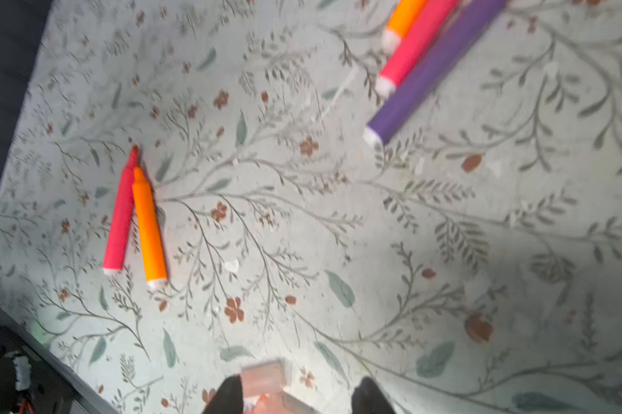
Question: Gust hitting the red-pink pen at x=122, y=214 on its centre-facing side: would it move right or left in the photo?
Answer: Left.

Question: Setting something down next to the red-pink pen at x=122, y=214 but not between the purple pen at x=421, y=82 and the red-pink pen at x=122, y=214, which side of the red-pink pen at x=122, y=214 should it go, left or right?
Answer: Left.

Question: If this photo were converted to a disparity image with closer points shown lighter, which would be lighter, the purple pen at x=421, y=82 or the red-pink pen at x=122, y=214?
Answer: The purple pen.

